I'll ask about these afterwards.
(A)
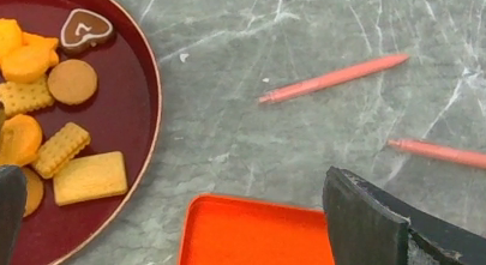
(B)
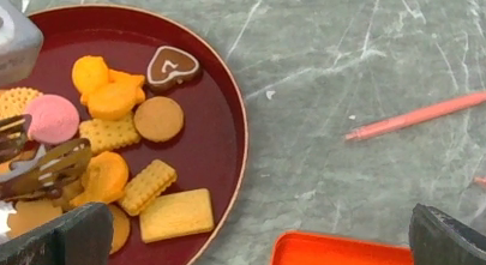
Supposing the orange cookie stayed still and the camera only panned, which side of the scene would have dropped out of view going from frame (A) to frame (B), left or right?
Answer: Right.
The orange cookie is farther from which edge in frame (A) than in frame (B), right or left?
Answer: Right.
